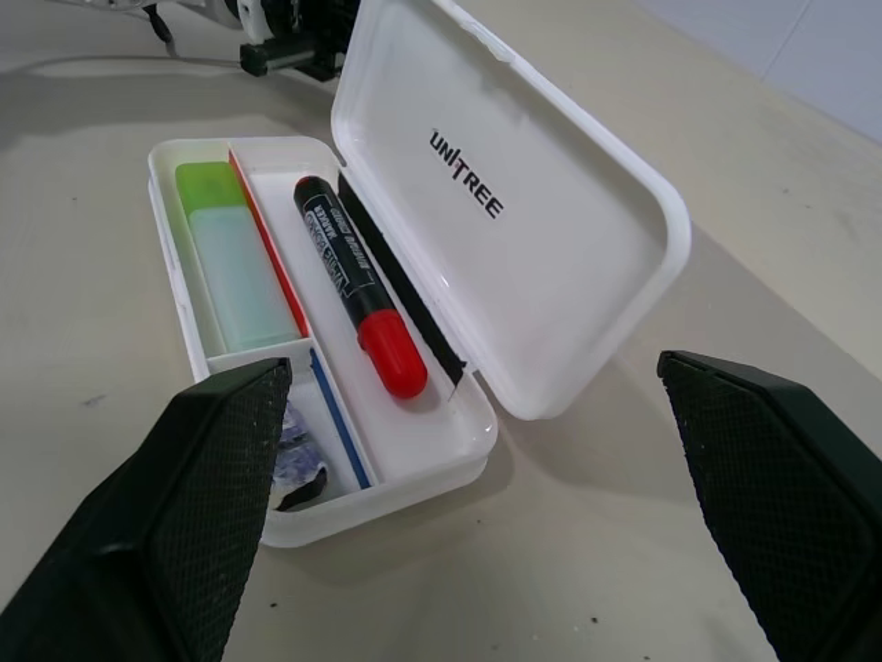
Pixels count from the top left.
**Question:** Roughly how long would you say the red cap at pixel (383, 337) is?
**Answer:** ~3.6 centimetres

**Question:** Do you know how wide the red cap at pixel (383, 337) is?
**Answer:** ~1.6 centimetres

